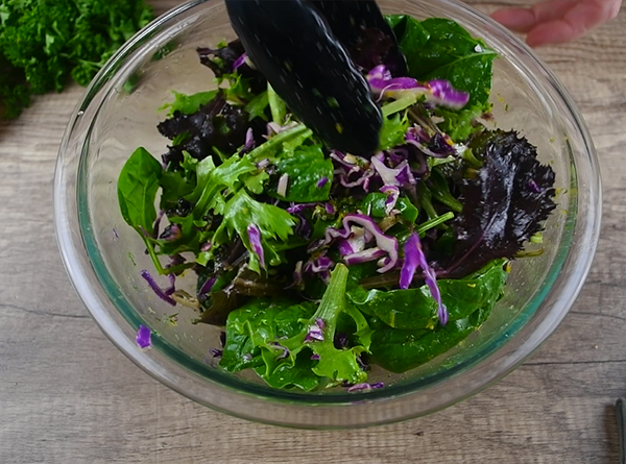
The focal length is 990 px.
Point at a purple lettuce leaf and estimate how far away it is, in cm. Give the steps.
Position in the image: (500, 202)
Opposite edges: (461, 276), (527, 141)
Size in pixels = √((527 − 461)² + (276 − 141)²) = 150 px
Actual size ≈ 7.5 cm
Distance = focal length × actual size / size in pixels = 990 × 7.5 / 150 = 49.5 cm
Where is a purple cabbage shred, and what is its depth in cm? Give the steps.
Position in the image: (428, 273)
Opposite edges: (406, 242), (444, 324)
Size in pixels = √((444 − 406)² + (324 − 242)²) = 90 px
Actual size ≈ 4.4 cm
Distance = focal length × actual size / size in pixels = 990 × 4.4 / 90 = 48.4 cm
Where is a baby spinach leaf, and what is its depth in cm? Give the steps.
Position in the image: (425, 303)
Opposite edges: (358, 308), (502, 287)
Size in pixels = √((502 − 358)² + (308 − 287)²) = 146 px
Actual size ≈ 6.8 cm
Distance = focal length × actual size / size in pixels = 990 × 6.8 / 146 = 46.1 cm
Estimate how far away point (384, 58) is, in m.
0.503
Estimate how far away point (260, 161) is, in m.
0.497
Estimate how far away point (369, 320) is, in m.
0.468
